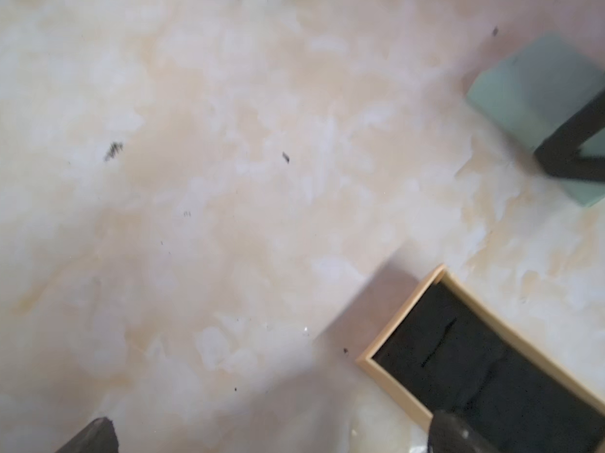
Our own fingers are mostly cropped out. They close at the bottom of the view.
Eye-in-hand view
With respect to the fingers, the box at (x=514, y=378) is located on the right.
